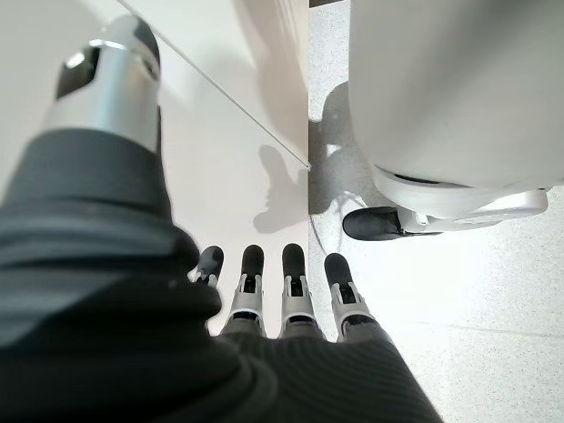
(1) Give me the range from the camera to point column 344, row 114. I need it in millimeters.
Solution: around 608 mm
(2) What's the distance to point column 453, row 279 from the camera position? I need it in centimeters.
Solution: around 54.5 cm
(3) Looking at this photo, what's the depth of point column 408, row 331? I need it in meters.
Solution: around 0.550 m
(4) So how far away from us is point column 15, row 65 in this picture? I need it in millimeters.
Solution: around 95 mm
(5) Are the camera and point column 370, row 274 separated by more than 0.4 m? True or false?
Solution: true
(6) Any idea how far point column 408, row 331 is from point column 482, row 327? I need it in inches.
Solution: around 4.6 in
